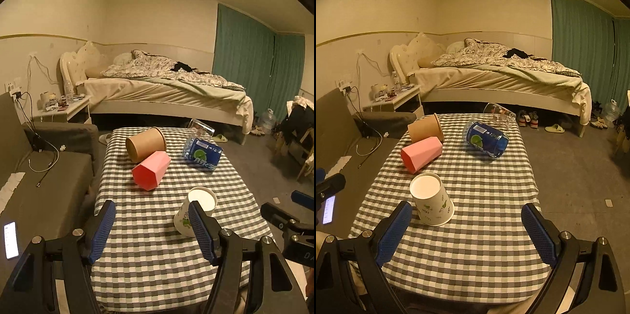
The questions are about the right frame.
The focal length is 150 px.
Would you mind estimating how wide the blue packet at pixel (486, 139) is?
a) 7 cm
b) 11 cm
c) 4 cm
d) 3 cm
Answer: a
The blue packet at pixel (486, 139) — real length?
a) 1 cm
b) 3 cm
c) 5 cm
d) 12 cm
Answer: d
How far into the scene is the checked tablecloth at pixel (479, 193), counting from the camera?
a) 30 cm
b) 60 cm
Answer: a
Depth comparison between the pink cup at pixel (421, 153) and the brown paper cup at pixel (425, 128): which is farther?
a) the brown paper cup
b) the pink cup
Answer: a
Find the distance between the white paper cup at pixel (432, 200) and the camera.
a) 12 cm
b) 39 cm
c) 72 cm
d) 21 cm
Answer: d
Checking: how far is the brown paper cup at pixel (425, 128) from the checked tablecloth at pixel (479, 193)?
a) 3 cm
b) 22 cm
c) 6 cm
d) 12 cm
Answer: b
